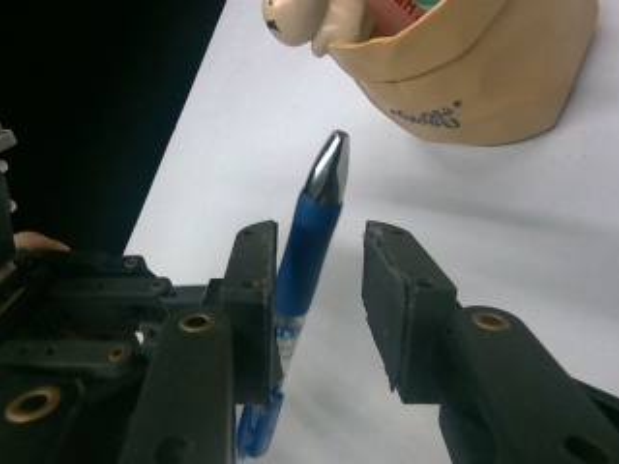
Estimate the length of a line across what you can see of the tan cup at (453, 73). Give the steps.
Real size ~ 7.9 cm
Opposite edges: (349, 73), (577, 73)
Apparent size = 577 - 349 = 228 px
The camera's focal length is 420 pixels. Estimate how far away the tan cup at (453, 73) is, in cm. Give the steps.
Distance = focal length * real size / apparent size = 420 * 7.9 / 228 = 14.6 cm
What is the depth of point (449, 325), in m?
0.072
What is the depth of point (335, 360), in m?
0.205
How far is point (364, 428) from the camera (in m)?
0.181
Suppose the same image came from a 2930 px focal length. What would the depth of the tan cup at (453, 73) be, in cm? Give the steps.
Distance = focal length * real size / apparent size = 2930 * 7.9 / 228 = 101.5 cm
